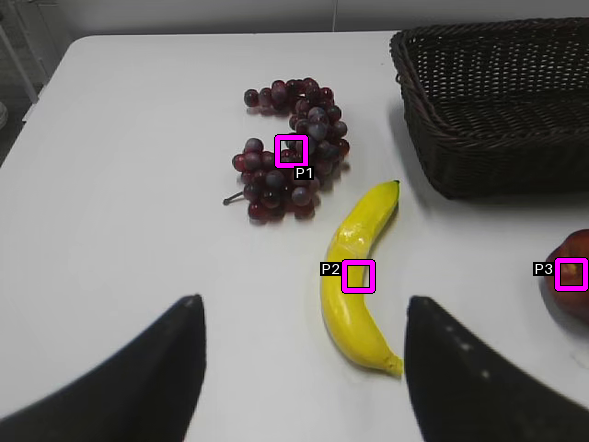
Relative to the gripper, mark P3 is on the right.
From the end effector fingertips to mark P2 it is 25.8 cm.
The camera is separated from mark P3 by 34.9 cm.
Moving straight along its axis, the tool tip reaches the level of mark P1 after 36.8 cm.
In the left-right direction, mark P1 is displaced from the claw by 0.8 cm to the left.
